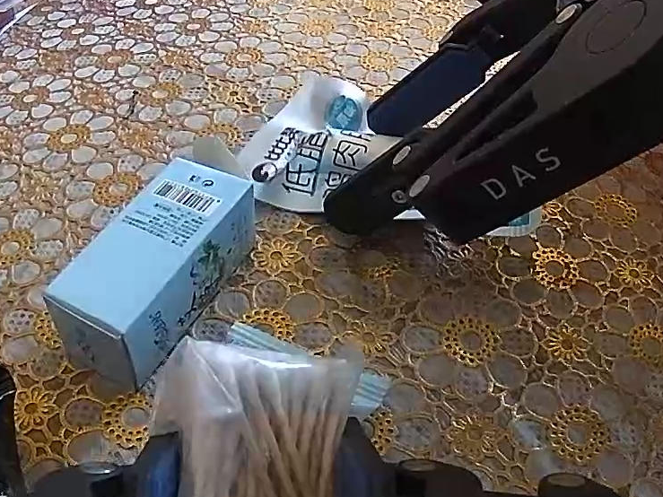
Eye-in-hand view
The overall length of the blue box at 131,295 works out to 0.078 meters.
To grasp the blue box at 131,295, the gripper must open about 0.039 meters.
